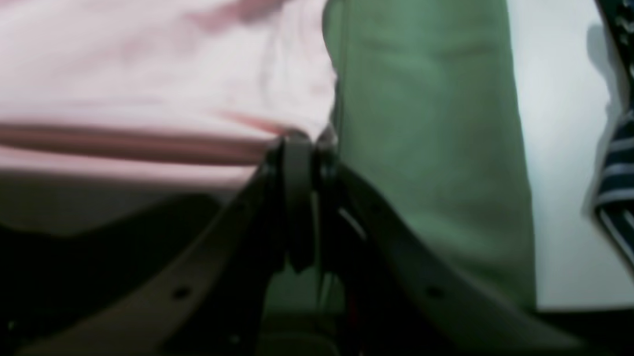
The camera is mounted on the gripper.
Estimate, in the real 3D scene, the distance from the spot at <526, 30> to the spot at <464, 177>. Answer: Best guess: 18.2 cm.
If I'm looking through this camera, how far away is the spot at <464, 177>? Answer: Depth: 27.7 cm.
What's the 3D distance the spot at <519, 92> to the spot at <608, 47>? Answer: Estimated: 13.0 cm.
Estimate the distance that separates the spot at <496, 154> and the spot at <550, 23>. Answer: Roughly 17.1 cm.
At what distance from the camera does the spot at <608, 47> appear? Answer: 33.8 cm from the camera.
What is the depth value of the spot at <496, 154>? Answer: It's 28.7 cm away.
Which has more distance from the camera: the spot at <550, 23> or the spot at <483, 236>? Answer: The spot at <550, 23>, it's more distant.
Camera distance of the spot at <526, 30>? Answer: 33.0 cm.
